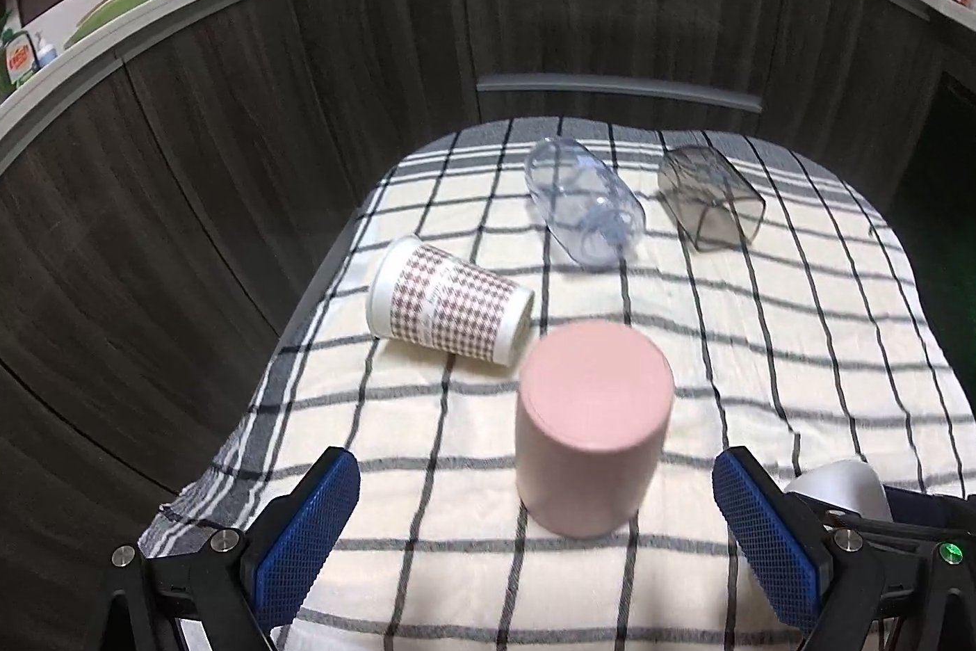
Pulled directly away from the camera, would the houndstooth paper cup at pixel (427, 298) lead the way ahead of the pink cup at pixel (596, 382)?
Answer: Yes.
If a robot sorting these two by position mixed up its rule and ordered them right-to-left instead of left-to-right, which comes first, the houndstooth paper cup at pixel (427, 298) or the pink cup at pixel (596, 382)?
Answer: The pink cup.
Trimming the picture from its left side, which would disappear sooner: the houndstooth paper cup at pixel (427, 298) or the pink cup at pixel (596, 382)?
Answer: The houndstooth paper cup.
